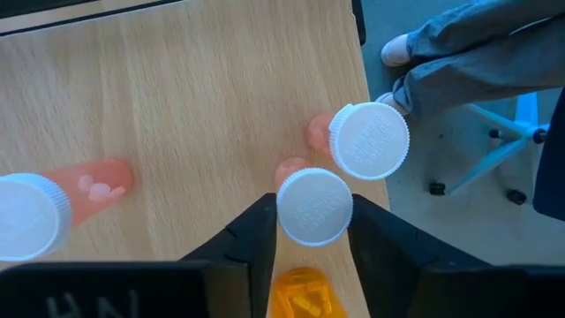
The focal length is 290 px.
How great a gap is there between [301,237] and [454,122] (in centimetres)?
120.7

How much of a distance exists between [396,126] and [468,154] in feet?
4.028

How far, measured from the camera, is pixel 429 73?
34.96 inches

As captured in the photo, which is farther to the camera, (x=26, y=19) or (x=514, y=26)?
(x=514, y=26)

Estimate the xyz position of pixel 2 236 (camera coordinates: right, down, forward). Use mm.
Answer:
(-85, 23, 85)

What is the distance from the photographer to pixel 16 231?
8.6 centimetres

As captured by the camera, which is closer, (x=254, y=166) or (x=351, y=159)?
(x=351, y=159)

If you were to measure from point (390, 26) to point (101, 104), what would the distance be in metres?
1.193

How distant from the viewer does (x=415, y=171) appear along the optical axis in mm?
1116

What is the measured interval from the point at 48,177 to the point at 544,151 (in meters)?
0.962

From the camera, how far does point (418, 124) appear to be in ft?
3.580

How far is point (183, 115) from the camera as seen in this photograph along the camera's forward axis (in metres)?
0.145

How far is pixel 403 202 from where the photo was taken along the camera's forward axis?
44.39 inches

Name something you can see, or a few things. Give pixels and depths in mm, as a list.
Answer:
- orange bottle (300,296): 154 mm
- pale shelf board (195,105): 145 mm
- pink medicine bottle (314,205): 96 mm

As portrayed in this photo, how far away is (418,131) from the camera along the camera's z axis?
1.095 metres

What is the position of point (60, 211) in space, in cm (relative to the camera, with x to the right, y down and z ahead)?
(-7.0, 1.6, 8.8)

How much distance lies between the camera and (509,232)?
117.8 centimetres

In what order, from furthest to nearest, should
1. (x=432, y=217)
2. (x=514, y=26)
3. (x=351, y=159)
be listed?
1. (x=432, y=217)
2. (x=514, y=26)
3. (x=351, y=159)
